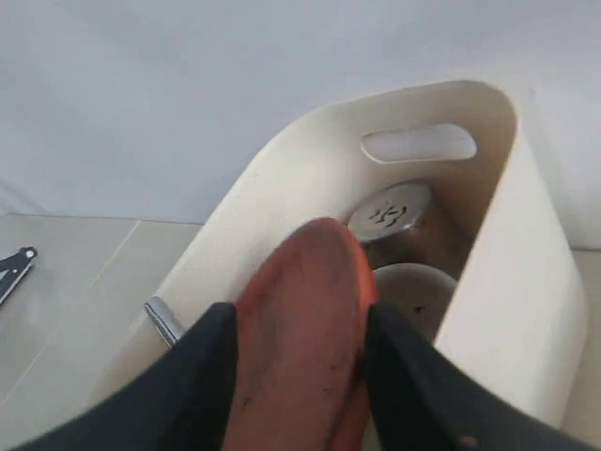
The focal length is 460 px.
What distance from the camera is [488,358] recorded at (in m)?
0.16

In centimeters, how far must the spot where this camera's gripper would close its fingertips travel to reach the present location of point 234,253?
17.7

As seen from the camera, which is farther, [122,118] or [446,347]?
[122,118]

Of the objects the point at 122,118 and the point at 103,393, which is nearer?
the point at 103,393

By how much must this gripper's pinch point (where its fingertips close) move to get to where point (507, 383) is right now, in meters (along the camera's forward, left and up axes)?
(0.056, -0.077, -0.033)

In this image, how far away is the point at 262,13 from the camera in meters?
0.26

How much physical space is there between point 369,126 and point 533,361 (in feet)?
0.49

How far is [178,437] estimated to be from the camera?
6.7 centimetres

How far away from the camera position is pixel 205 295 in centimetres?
28.0

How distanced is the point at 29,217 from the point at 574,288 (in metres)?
1.40

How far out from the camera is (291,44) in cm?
26.3

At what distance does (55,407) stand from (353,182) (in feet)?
1.61

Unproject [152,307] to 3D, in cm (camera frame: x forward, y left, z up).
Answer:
(26.1, 8.2, -5.6)

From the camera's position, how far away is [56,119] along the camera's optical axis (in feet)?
1.92

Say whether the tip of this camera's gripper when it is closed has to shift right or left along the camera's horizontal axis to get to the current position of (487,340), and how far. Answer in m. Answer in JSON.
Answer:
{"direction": "right", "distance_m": 0.063}

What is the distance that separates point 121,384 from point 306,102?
7.83 inches

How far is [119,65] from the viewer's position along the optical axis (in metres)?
0.39

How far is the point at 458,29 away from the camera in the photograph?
0.20m

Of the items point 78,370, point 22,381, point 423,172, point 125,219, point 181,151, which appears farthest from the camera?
point 125,219

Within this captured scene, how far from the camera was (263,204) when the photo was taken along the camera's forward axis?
0.30 meters

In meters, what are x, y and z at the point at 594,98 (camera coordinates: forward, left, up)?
(0.195, -0.123, 0.046)

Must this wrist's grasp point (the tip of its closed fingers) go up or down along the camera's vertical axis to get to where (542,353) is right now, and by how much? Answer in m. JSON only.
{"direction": "down", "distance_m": 0.029}

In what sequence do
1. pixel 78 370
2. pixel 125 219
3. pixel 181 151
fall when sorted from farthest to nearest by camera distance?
pixel 125 219
pixel 78 370
pixel 181 151

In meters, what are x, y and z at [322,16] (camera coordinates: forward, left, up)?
(0.234, -0.012, 0.096)

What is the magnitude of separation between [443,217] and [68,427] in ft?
0.76

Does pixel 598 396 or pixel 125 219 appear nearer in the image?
pixel 598 396

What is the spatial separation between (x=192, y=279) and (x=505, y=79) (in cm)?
19.7
